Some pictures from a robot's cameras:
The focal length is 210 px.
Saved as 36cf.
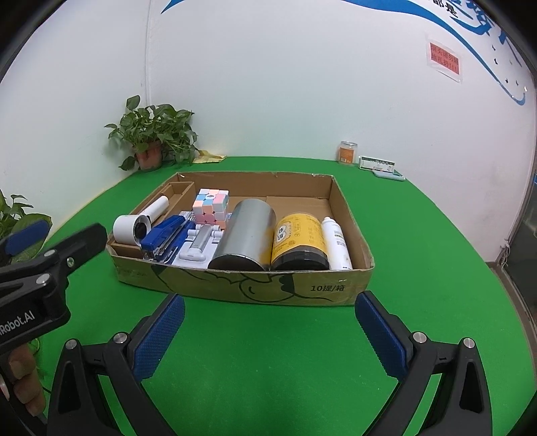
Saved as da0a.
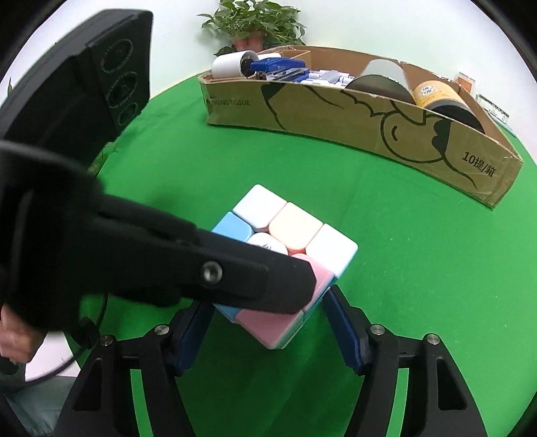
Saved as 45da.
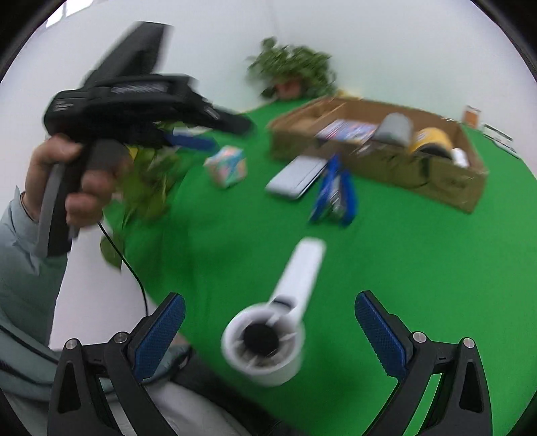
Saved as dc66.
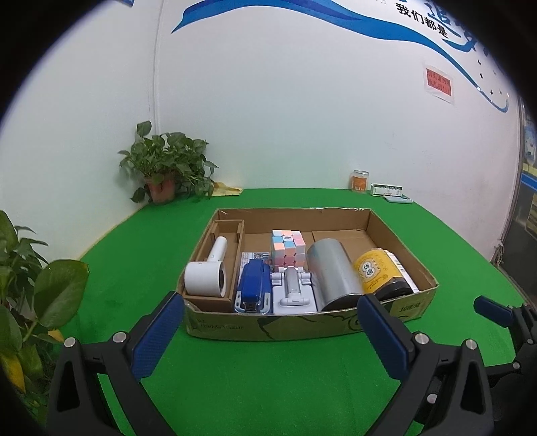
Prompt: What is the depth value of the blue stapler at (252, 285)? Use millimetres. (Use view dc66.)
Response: Around 294 mm

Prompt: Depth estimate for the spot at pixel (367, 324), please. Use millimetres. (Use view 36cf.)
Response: Around 86 mm

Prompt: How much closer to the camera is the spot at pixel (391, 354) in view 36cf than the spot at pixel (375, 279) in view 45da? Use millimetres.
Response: 140 mm

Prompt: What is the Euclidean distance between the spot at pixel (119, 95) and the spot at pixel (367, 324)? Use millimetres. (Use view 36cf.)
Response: Around 1264 mm

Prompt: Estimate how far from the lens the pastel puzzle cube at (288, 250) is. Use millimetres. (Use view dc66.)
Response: Around 366 mm

